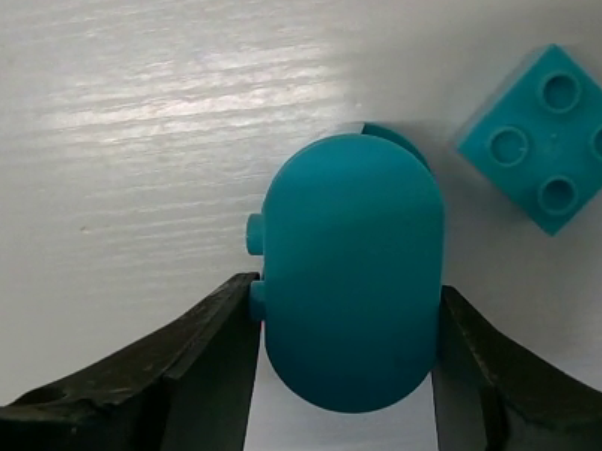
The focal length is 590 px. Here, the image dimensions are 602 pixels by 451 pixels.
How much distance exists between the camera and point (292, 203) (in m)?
0.124

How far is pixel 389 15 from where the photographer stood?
143mm

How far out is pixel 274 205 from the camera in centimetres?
12.4

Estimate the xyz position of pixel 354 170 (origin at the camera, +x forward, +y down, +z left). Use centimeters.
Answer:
(12.1, -1.1, -1.1)

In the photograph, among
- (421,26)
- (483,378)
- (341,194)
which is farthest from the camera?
(421,26)

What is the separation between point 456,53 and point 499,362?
85mm

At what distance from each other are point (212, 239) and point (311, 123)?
0.041m

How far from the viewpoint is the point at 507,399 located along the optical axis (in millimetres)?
72

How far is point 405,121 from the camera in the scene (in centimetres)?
14.8

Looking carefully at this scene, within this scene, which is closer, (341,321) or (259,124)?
(341,321)

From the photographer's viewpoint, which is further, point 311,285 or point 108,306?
point 108,306

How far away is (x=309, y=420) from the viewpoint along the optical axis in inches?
6.68

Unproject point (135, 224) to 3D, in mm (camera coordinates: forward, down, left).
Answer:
(165, 0, 44)

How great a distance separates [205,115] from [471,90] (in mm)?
68

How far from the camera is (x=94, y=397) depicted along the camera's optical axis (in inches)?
2.99

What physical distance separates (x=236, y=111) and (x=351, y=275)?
0.057 metres

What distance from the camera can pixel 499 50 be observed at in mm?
141

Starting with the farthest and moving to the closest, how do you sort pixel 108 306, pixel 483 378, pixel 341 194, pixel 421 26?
pixel 108 306
pixel 421 26
pixel 341 194
pixel 483 378

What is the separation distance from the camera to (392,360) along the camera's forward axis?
12.7 cm

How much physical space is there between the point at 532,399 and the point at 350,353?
0.197 feet

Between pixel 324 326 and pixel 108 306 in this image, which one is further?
pixel 108 306

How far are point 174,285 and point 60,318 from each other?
1.39 inches

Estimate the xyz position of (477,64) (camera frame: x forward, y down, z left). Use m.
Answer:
(0.142, -0.040, -0.044)
